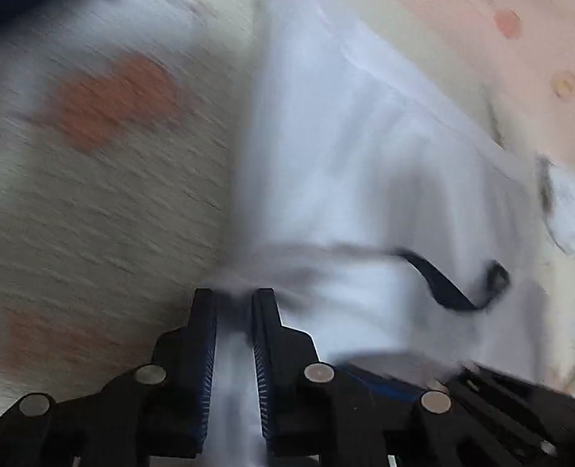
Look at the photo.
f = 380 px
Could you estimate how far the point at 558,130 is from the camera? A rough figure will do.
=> Close to 61cm.
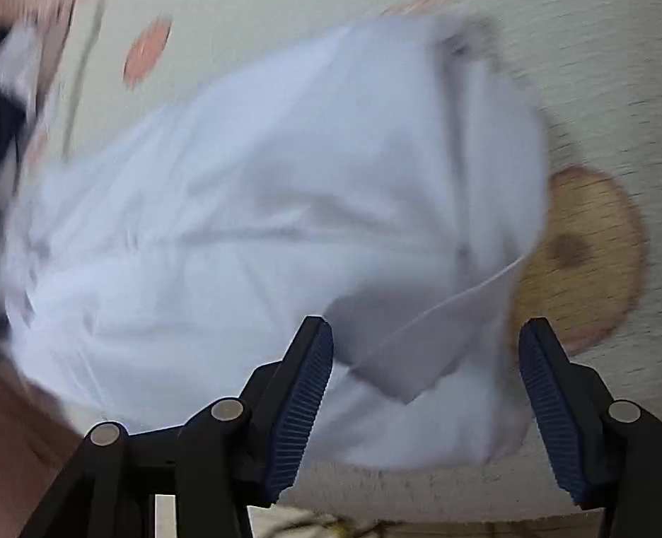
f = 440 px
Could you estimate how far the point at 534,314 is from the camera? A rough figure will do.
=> Close to 12cm.
